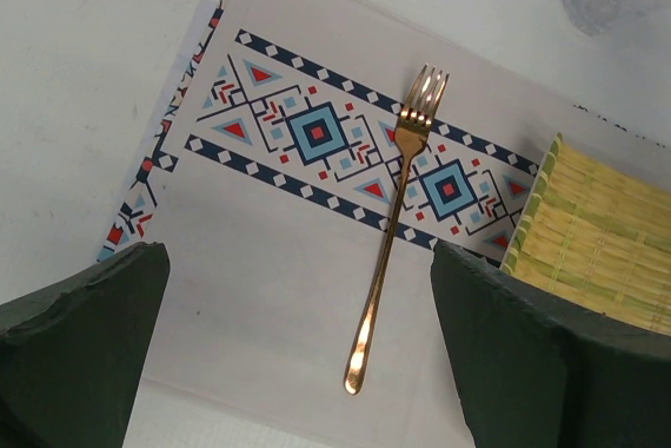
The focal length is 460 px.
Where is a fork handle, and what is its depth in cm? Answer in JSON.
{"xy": [363, 337], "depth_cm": 28.4}
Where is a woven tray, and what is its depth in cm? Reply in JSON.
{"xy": [591, 243], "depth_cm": 30.9}
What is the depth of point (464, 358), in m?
0.120
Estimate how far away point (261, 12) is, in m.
0.304
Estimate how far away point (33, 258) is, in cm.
25.3
